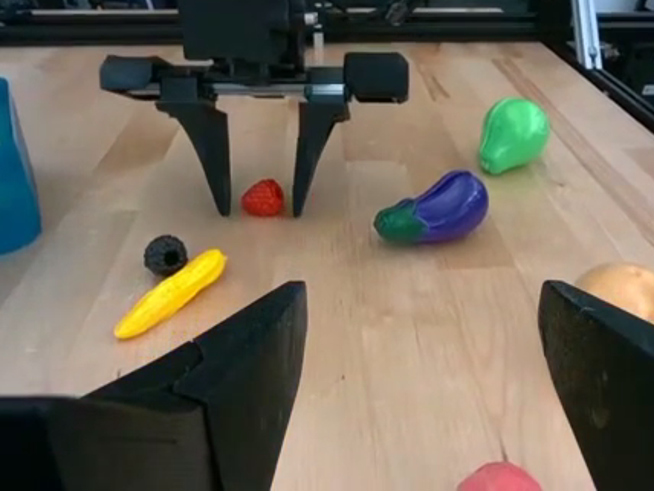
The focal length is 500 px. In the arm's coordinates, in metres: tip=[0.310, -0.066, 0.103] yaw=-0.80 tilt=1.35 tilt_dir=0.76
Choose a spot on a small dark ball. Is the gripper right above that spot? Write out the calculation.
Small dark ball: pixel (164, 256)
Going straight down, the gripper lands: below the image
Error right in the image ≈ -0.118 m
Error up in the image ≈ 0.130 m
Image right, in the arm's axes = (cos(yaw), sin(yaw)) = (cos(-0.80), sin(-0.80)) = (0.697, -0.717)
Image up, in the arm's axes = (-sin(yaw), cos(yaw)) = (0.717, 0.697)
Move = error right × image right + error up × image up = -0.118 × (0.697, -0.717) + 0.130 × (0.717, 0.697) = (0.011, 0.175) m
Target = tip + move = (0.310, -0.066) + (0.011, 0.175) = (0.321, 0.109) m
Length of the move = √(0.011² + 0.175²) = 0.175 m
Lined up (within 0.02 m)? 0.175 ≥ 0.02, so no
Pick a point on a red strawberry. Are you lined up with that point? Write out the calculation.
Red strawberry: pixel (263, 199)
Going straight down, the gripper lands: below the image
Error right in the image ≈ -0.074 m
Error up in the image ≈ 0.189 m
Image right, in the arm's axes = (cos(yaw), sin(yaw)) = (cos(-0.80), sin(-0.80)) = (0.697, -0.717)
Image up, in the arm's axes = (-sin(yaw), cos(yaw)) = (0.717, 0.697)
Move = error right × image right + error up × image up = -0.074 × (0.697, -0.717) + 0.189 × (0.717, 0.697) = (0.084, 0.185) m
Target = tip + move = (0.310, -0.066) + (0.084, 0.185) = (0.394, 0.119) m
Length of the move = √(0.084² + 0.185²) = 0.203 m
Lined up (within 0.02 m)? 0.203 ≥ 0.02, so no
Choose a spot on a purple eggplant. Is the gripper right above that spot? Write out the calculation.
Purple eggplant: pixel (433, 217)
Going straight down, the gripper lands: below the image
Error right in the image ≈ 0.029 m
Error up in the image ≈ 0.159 m
Image right, in the arm's axes = (cos(yaw), sin(yaw)) = (cos(-0.80), sin(-0.80)) = (0.697, -0.717)
Image up, in the arm's axes = (-sin(yaw), cos(yaw)) = (0.717, 0.697)
Move = error right × image right + error up × image up = 0.029 × (0.697, -0.717) + 0.159 × (0.717, 0.697) = (0.134, 0.090) m
Target = tip + move = (0.310, -0.066) + (0.134, 0.090) = (0.444, 0.024) m
Length of the move = √(0.134² + 0.090²) = 0.161 m
Lined up (within 0.02 m)? 0.161 ≥ 0.02, so no
